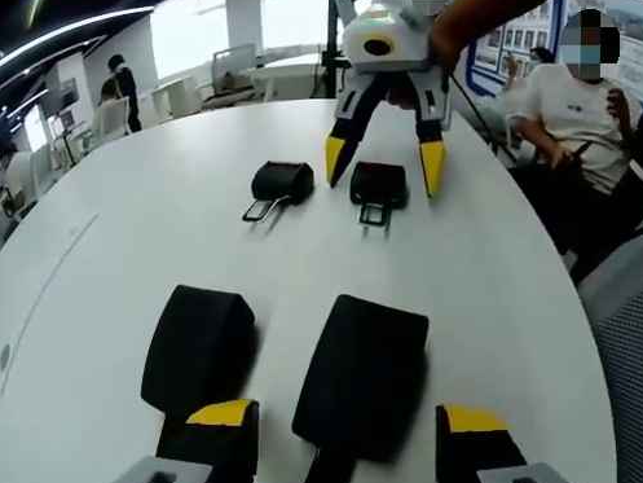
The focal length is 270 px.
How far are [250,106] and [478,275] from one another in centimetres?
64.1

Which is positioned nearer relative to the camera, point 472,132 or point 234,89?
point 472,132

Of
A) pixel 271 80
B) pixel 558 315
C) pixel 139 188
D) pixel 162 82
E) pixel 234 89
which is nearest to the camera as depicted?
pixel 558 315

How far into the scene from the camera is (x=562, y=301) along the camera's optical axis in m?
0.15

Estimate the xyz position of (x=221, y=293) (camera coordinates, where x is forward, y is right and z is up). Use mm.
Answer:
(143, -55, -27)

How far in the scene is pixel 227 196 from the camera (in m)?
0.28

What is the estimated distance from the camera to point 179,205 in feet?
0.92

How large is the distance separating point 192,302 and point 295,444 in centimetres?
9.4

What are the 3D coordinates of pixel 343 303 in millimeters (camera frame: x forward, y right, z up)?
(135, 11, -31)

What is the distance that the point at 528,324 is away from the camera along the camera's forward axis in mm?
144

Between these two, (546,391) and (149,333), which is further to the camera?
(149,333)

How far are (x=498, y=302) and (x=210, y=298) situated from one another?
18.8 cm

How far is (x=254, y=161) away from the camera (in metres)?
0.34

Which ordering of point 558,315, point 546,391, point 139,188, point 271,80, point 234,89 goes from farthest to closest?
point 234,89 > point 271,80 > point 139,188 > point 558,315 > point 546,391

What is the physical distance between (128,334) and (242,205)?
16.0 cm

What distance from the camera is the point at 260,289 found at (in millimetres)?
183

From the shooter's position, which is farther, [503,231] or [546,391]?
[503,231]

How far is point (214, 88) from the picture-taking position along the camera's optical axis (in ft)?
7.31

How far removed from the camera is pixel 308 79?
205.8 centimetres

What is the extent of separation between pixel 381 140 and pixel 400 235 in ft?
0.70

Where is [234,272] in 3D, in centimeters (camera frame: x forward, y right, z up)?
(19.6, -6.5, -2.2)

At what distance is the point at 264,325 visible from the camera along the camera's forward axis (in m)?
0.16

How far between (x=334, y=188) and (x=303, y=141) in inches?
5.78
